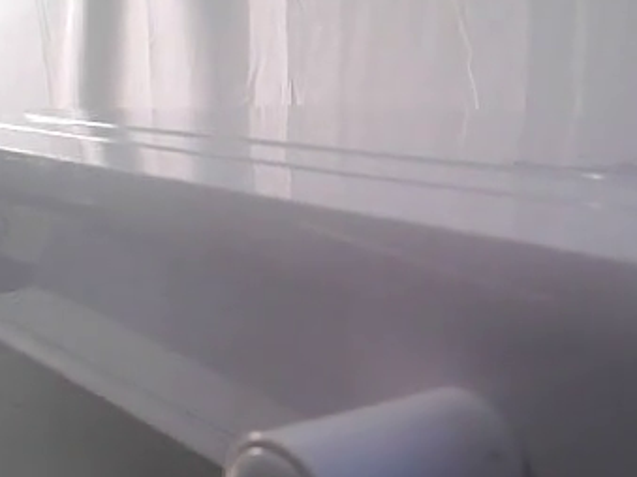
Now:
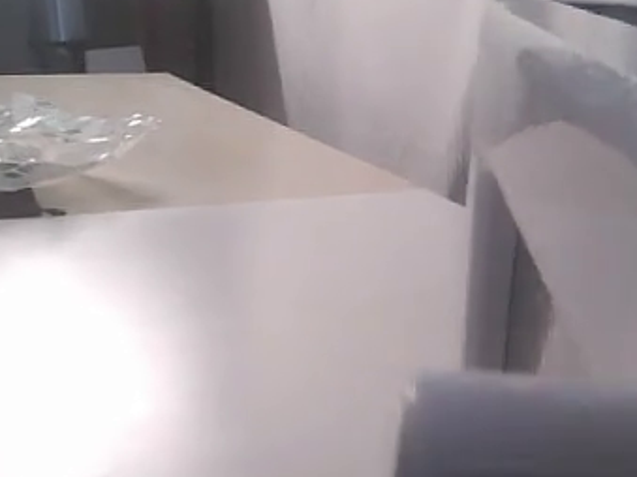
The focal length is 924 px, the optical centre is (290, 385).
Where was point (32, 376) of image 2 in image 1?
out of view
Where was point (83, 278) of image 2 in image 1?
out of view
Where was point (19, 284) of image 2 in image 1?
out of view
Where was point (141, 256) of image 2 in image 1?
out of view
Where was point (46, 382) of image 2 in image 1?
out of view
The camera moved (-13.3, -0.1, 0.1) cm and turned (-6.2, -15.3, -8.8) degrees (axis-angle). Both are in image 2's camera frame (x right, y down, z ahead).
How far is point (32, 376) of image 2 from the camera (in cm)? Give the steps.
Match in image 1: out of view, so can't triangulate
Depth by eye ≈ 64.4 cm
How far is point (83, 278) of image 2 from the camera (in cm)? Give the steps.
Match in image 1: out of view, so can't triangulate
Depth by eye ≈ 82.6 cm
